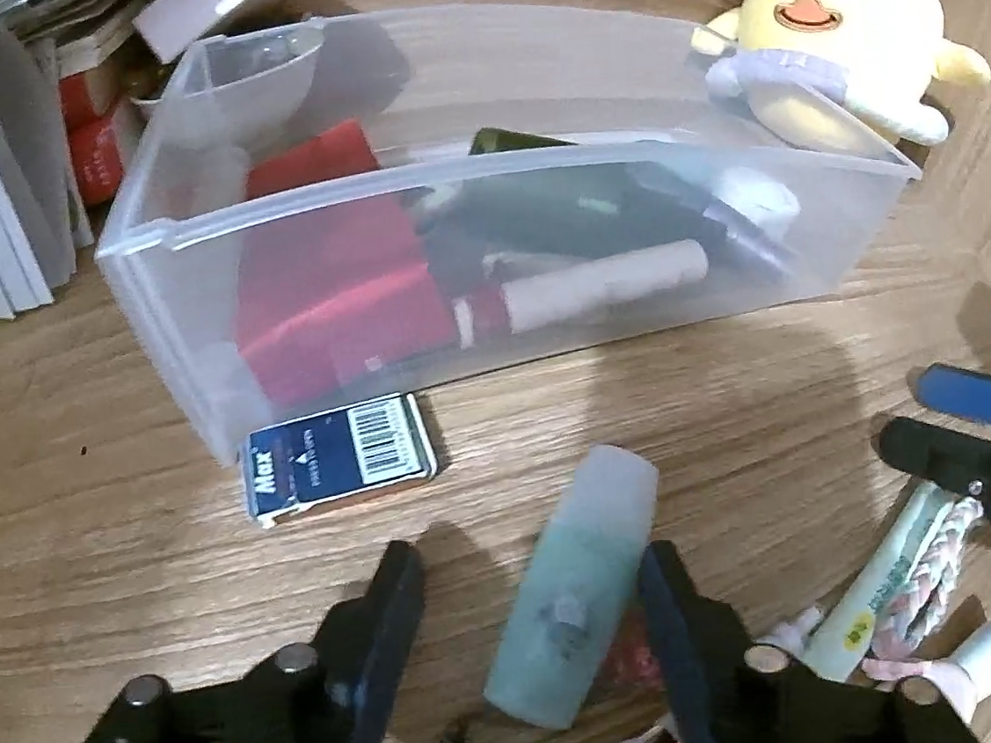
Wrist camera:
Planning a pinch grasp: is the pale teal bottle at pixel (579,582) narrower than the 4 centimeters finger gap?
yes

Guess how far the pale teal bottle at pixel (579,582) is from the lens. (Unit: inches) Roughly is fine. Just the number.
5

